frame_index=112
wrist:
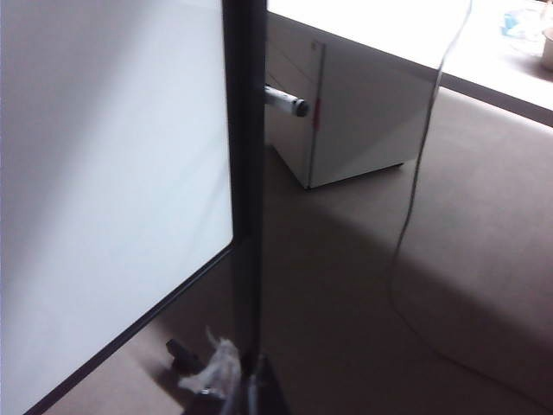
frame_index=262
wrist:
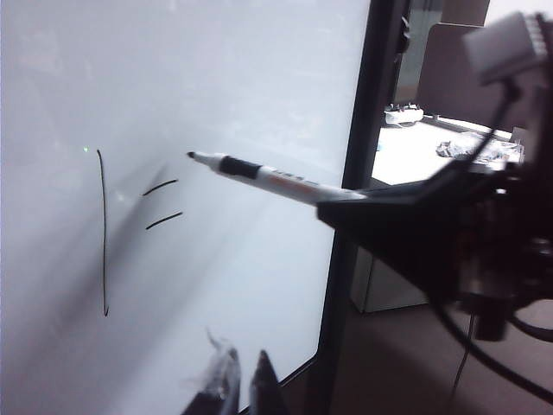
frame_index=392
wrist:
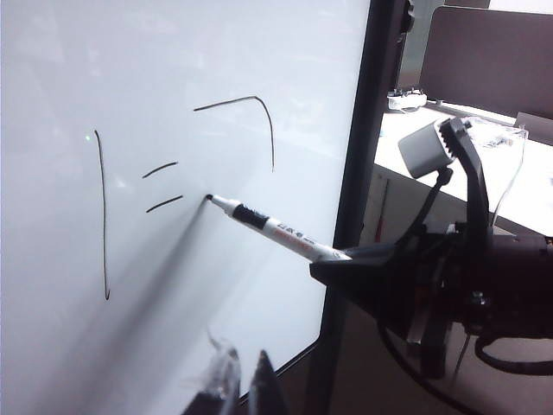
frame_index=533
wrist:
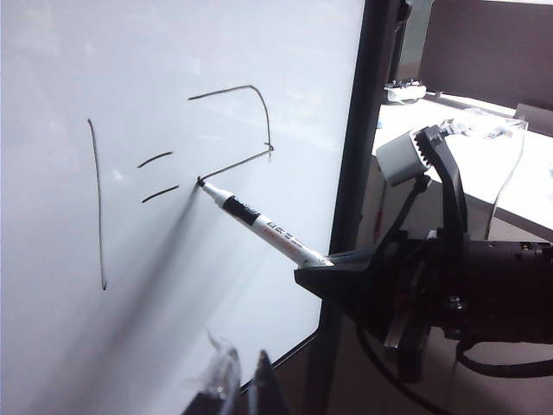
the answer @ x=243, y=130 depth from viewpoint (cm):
32.7
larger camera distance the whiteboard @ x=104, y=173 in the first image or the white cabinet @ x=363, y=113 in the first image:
white cabinet
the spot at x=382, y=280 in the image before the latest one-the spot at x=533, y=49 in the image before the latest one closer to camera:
spot at x=382, y=280 in the image before the latest one
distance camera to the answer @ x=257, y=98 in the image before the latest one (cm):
32.1
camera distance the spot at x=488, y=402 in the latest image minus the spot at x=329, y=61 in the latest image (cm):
82.7
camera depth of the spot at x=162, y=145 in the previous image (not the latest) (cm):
27.8
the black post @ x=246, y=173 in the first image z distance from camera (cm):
41.2
